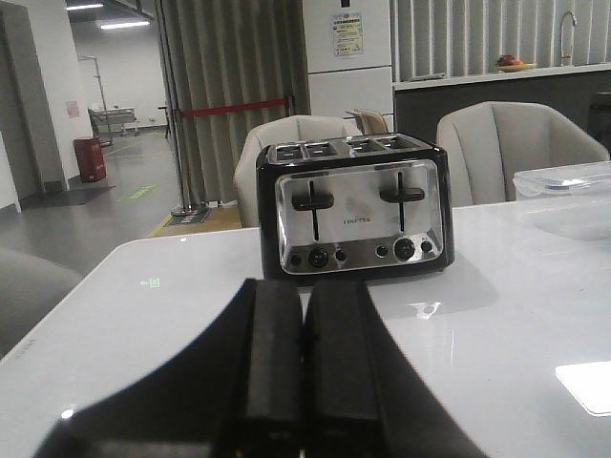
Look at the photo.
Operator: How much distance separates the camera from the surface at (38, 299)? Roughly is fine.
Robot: About 68 cm
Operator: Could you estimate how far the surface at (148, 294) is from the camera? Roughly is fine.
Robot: About 65 cm
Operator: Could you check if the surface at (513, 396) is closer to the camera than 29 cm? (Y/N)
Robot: N
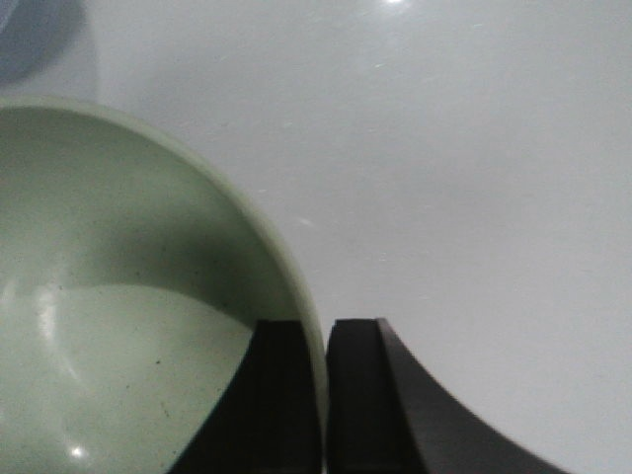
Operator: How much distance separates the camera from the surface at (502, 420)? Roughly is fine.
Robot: About 24 cm
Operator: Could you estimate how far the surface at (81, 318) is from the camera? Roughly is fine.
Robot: About 18 cm
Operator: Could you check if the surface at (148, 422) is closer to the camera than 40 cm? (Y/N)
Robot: Y
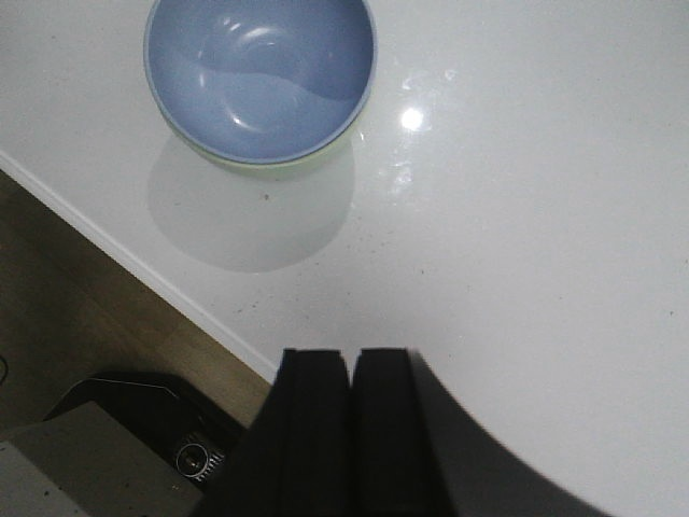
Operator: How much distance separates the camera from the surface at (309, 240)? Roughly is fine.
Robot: About 37 cm
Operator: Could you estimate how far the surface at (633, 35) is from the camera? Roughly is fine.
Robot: About 44 cm
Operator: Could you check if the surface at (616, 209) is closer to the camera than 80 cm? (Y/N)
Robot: Y
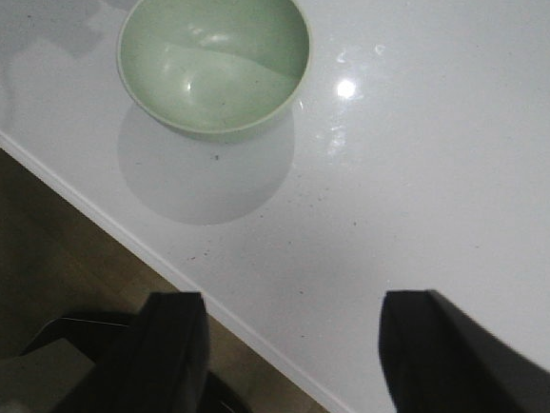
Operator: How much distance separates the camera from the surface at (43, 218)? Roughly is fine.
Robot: About 112 cm
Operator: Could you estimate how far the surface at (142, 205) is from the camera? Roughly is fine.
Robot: About 37 cm
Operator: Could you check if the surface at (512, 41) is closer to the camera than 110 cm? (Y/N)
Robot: Y
